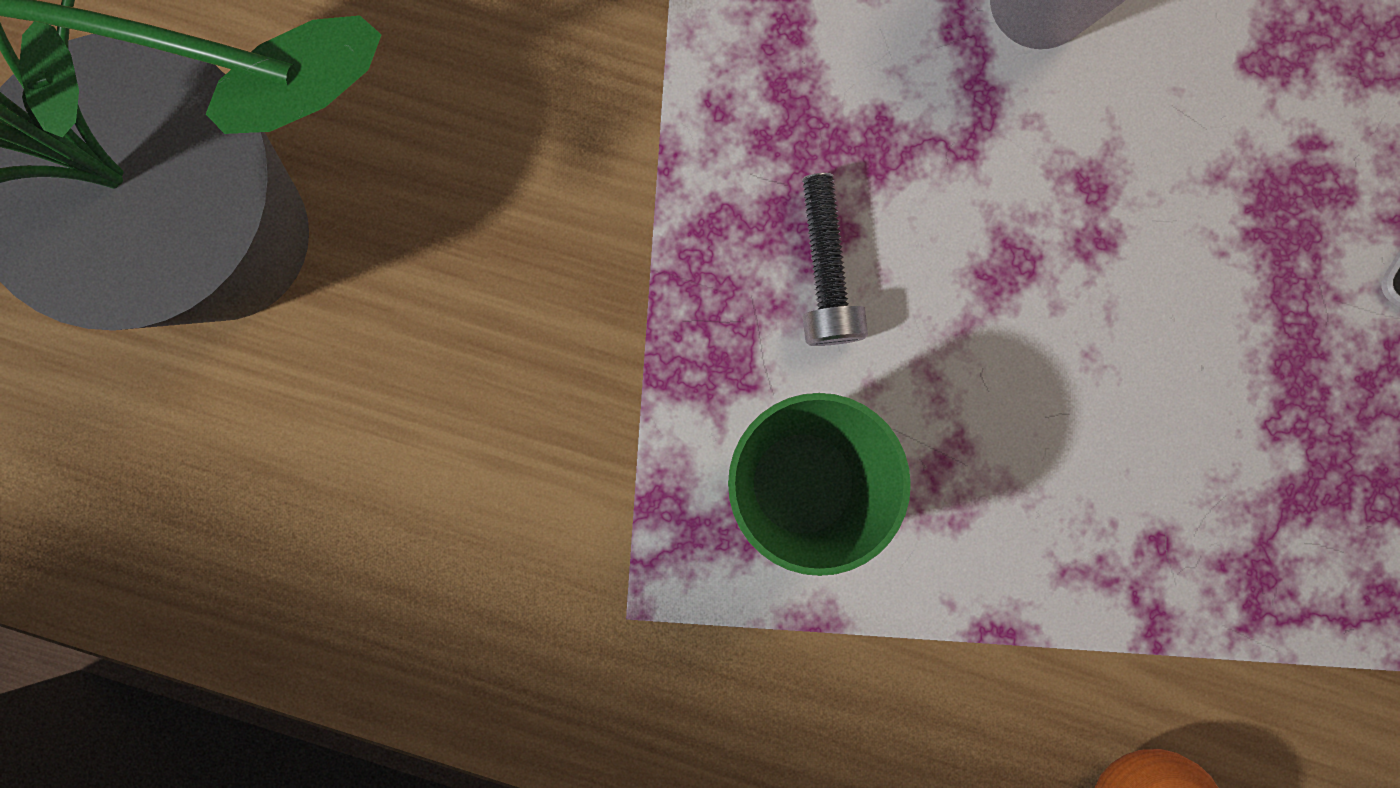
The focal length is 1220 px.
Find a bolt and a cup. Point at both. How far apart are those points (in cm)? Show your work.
Bolt: pixel (828, 270), depth ~ 58.8 cm
Cup: pixel (819, 484), depth ~ 59.8 cm
Offset across the image ~ 10.4 cm
Depth offset = 59.8 - 58.8 = 1.0 cm
Distance = sqrt(offset across the image**2 + depth offset**2) = sqrt(10.4**2 + 1.0**2) = 10.4 cm
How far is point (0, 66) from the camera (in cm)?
61.7
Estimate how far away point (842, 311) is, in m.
0.58
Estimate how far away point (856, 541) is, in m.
0.54
